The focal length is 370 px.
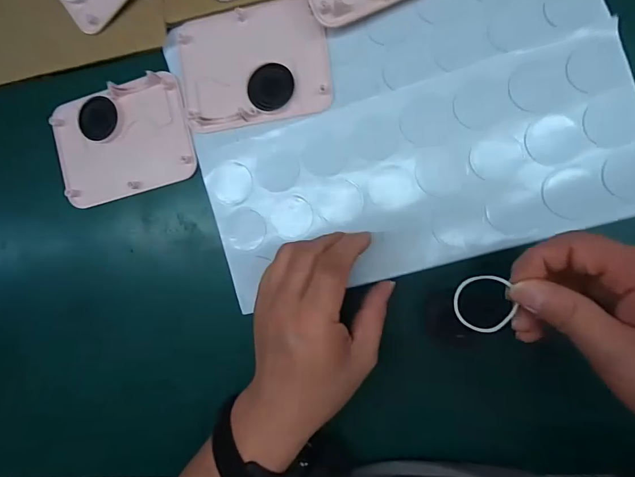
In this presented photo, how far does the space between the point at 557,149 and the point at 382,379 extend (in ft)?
0.712

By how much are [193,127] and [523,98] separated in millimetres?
263

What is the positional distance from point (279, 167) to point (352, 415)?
200mm

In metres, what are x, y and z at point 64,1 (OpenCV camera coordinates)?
(-0.227, -0.213, 0.301)

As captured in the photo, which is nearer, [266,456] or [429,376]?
[266,456]

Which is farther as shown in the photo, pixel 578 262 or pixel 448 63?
pixel 448 63

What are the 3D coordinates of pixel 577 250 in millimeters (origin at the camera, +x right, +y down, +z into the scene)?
(141, 5, 214)

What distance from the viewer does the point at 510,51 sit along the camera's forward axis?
11.13 inches

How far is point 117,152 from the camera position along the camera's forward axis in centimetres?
31.0

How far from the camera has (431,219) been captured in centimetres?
29.7

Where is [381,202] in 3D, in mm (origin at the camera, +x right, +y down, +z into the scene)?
(50, -30, 296)

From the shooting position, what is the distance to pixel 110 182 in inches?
12.19

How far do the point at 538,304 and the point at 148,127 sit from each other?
318 millimetres

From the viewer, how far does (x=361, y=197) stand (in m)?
0.297

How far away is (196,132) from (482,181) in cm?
23.7

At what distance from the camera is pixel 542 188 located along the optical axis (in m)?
0.287

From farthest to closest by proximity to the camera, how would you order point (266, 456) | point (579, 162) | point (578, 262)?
point (579, 162)
point (266, 456)
point (578, 262)

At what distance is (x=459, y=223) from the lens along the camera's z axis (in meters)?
0.296

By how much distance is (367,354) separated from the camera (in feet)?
0.856

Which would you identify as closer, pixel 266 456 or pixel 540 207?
pixel 266 456

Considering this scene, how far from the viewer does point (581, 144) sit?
284 mm

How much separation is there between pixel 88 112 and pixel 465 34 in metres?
0.320

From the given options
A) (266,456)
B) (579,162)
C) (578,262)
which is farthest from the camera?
(579,162)
